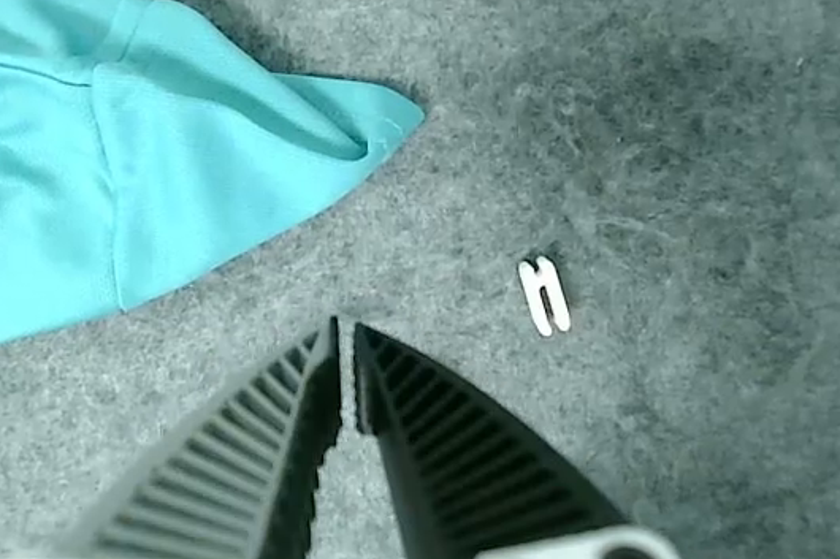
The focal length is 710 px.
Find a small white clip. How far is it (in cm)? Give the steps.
Position in the image: (544, 295)
Edges: (534, 260), (554, 327)
Span in the image = √((554 - 534)² + (327 - 260)²) = 70 px
Real span ≈ 1.9 cm
Depth = focal length × real span / span in the image = 710 × 1.9 / 70 = 19.3 cm
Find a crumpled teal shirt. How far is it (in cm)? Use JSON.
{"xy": [84, 165], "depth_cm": 19.6}
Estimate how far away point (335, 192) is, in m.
0.190
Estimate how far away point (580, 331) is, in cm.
19.8
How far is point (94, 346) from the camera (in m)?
0.214
